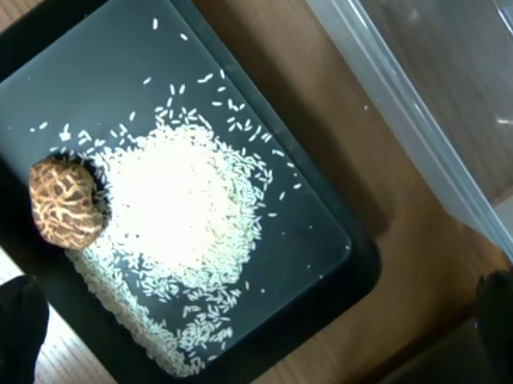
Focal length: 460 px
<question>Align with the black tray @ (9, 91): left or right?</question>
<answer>The answer is left.</answer>
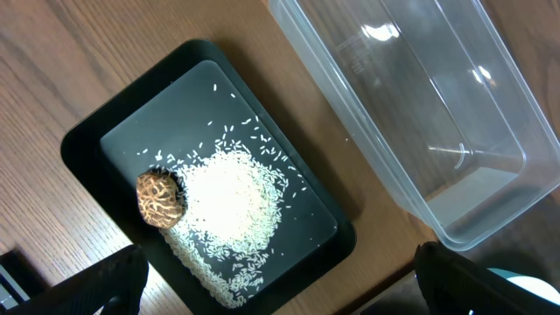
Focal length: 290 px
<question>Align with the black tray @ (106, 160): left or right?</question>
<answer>The answer is left.</answer>
